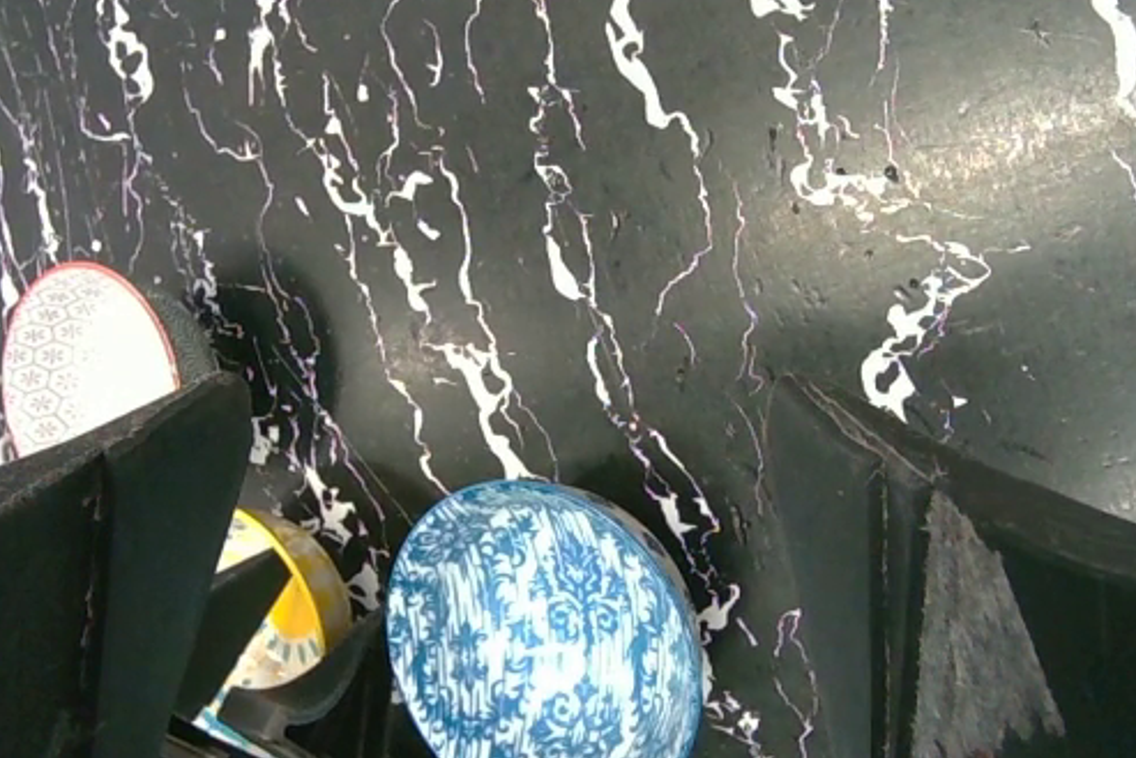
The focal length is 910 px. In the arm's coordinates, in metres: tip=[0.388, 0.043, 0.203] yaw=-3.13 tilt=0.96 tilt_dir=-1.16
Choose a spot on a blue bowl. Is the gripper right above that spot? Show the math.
Blue bowl: at (542, 634)
Going straight down, the gripper lands at: (784, 324)
Gap right in the image ≈ -0.090 m
Gap up in the image ≈ -0.123 m
Image right, in the arm's axes = (cos(yaw), sin(yaw)) = (cos(-3.13), sin(-3.13)) = (-1.000, -0.012)
Image up, in the arm's axes = (-sin(yaw), cos(yaw)) = (0.012, -1.000)
Move = gap right × image right + gap up × image up = -0.090 × (-1.000, -0.012) + (-0.123) × (0.012, -1.000) = (0.089, 0.124) m
Target = tip + move = (0.388, 0.043) + (0.089, 0.124) = (0.477, 0.167) m
Distance to move = √(0.089² + 0.124²) = 0.153 m
Lined up (within 0.02 m)? 0.153 ≥ 0.02, so no
